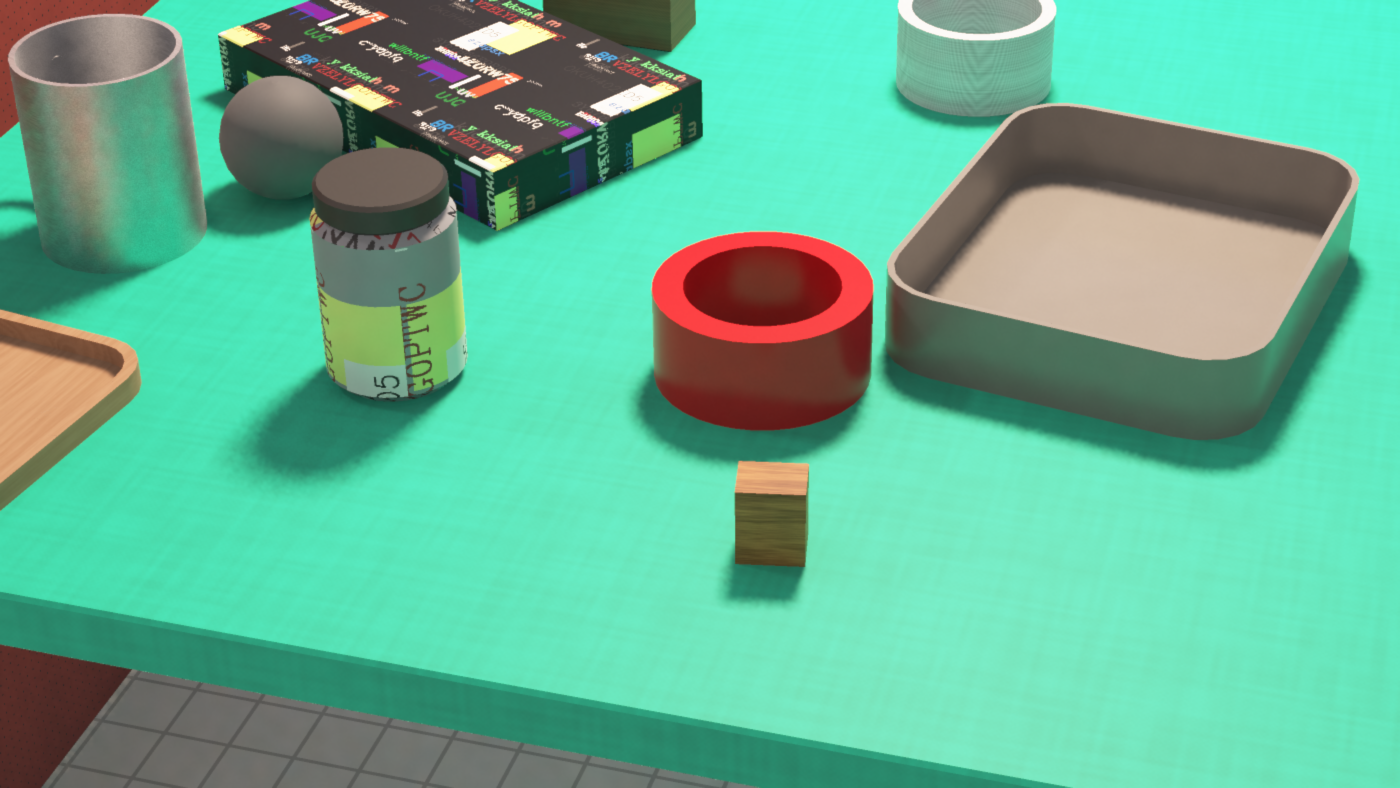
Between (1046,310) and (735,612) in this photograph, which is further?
(1046,310)

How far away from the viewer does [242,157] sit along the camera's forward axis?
52.76 inches

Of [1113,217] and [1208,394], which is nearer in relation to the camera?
[1208,394]

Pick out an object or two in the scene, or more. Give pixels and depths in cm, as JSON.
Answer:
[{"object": "block", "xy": [771, 513], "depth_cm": 107.4}, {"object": "tray", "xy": [1123, 269], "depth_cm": 129.3}]

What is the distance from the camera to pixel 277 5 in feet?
5.24

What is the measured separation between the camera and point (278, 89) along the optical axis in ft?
4.40

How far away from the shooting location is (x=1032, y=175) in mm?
1381

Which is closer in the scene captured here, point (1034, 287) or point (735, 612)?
point (735, 612)

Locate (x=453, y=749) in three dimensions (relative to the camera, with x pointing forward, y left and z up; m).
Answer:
(2.102, 0.206, -0.297)

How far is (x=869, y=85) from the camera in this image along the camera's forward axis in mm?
1486

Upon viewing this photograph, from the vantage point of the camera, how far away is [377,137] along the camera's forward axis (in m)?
1.39

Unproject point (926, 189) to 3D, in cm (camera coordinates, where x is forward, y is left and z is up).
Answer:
(137.6, -12.4, 11.2)

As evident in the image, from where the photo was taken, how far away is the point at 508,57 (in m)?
1.44

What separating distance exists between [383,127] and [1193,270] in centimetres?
44.5

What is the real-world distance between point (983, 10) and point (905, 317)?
361 millimetres

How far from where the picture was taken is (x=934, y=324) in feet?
3.92

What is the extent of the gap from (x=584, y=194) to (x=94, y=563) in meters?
0.39

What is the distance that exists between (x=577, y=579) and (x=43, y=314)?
14.26 inches
